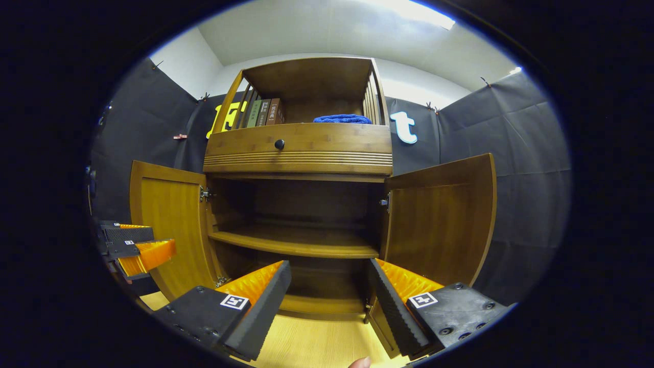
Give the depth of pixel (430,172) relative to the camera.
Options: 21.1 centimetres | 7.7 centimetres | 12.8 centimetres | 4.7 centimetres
21.1 centimetres
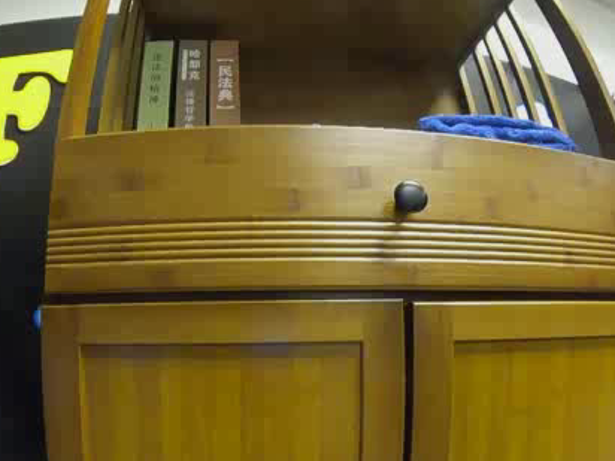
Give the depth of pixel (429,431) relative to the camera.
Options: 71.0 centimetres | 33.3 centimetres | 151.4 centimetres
33.3 centimetres
